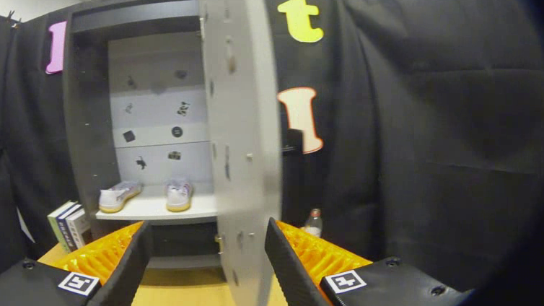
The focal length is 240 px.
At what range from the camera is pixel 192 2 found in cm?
50.5

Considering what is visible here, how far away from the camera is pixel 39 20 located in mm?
456

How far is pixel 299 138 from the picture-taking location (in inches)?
35.44

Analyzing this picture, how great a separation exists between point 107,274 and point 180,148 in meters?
0.764

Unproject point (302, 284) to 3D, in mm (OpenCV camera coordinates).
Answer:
(17, 63, 85)

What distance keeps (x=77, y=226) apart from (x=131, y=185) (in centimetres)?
26.1

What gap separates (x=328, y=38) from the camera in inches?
33.50

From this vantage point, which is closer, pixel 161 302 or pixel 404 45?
pixel 161 302

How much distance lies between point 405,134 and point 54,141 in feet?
4.493

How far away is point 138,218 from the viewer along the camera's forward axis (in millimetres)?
525

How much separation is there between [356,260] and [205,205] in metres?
0.590

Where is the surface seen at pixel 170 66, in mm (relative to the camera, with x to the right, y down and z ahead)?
(-343, -346, 717)

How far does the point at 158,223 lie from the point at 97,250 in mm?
845

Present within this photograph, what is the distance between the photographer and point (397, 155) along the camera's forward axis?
2.845ft

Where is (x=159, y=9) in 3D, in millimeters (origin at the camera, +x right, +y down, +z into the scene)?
(-286, -454, 481)

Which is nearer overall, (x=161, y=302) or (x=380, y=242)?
(x=161, y=302)

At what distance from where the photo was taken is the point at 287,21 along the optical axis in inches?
31.50

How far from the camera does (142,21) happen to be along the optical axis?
1.579 feet

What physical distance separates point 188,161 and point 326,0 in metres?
0.969

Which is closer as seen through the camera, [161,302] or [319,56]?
[161,302]

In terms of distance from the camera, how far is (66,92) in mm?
408
